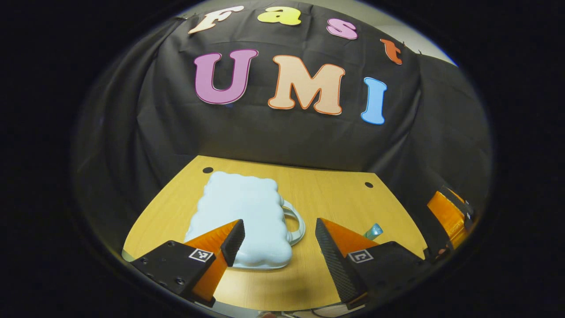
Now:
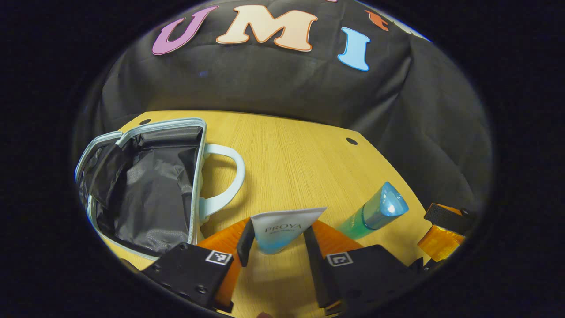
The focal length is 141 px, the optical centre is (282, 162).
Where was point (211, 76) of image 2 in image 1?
[263, 136]
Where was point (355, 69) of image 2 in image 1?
[374, 124]
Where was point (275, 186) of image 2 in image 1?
hidden
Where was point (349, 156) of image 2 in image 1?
[367, 199]
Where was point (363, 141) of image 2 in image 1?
[377, 183]
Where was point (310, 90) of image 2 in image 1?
[339, 147]
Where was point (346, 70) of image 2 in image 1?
[367, 127]
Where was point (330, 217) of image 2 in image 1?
hidden
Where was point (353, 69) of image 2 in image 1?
[373, 125]
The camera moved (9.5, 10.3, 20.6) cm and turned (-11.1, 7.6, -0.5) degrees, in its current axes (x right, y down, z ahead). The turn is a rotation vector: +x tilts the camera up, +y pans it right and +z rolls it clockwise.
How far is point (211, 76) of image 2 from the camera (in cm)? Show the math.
Match in image 1: (263, 136)
Lens distortion: too large to triangulate
Depth by eye ≈ 38.2 cm
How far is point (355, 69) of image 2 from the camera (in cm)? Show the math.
Match in image 1: (374, 124)
Lens distortion: too large to triangulate
Depth by eye ≈ 41.3 cm
